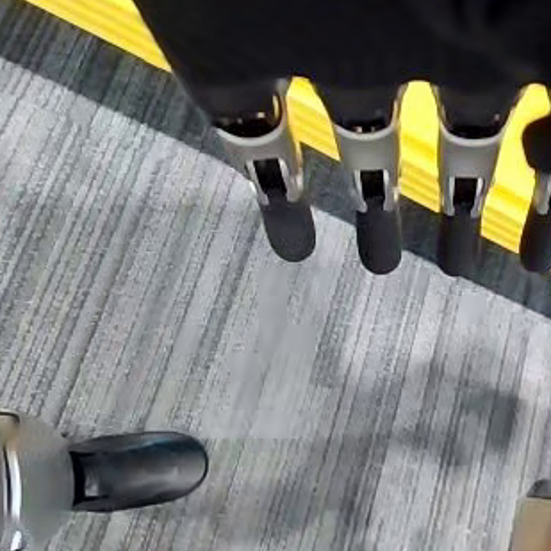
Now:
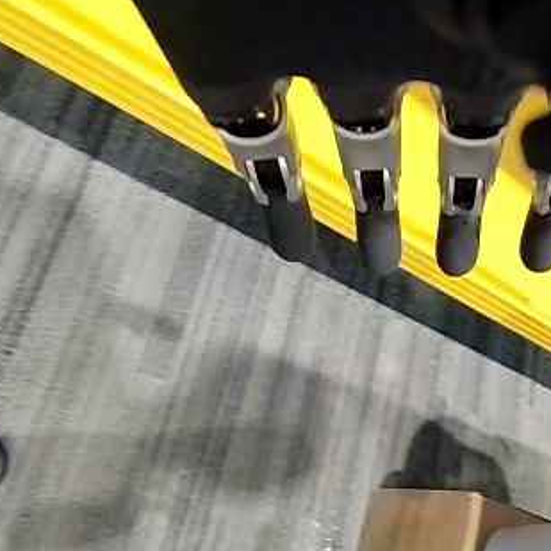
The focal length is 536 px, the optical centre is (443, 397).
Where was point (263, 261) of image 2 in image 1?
[415, 272]
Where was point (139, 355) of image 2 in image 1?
[311, 367]
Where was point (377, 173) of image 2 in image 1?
on the gripper
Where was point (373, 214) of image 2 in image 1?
on the gripper
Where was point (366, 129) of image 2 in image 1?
on the gripper
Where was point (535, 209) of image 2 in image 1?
on the gripper
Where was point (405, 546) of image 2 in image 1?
out of view
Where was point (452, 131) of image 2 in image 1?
on the gripper
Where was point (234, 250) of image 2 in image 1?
hidden
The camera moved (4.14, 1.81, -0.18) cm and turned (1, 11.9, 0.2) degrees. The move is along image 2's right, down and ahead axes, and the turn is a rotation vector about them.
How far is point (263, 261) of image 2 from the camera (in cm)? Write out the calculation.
Match in image 1: (415, 272)
Lens distortion: small
Corrected for the turn = (415, 272) rotated by (-1, -11.9, -0.2) degrees = (300, 278)
Shift in x = 300 - 263 = 37 px
Pixels from centre = 300 - 443 = -143 px
Depth = (focal length * move right - pixels from centre * move ahead) / shift = (536 * 4.14 - (-143) * (-0.18)) / 37 = (2219.04 - 25.74) / 37 = 2193.3 / 37 = 59.3 cm
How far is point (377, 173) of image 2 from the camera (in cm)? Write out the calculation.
Match in image 1: it moves with the camera, so can't triangulate
Estimated depth ~ 14.2 cm
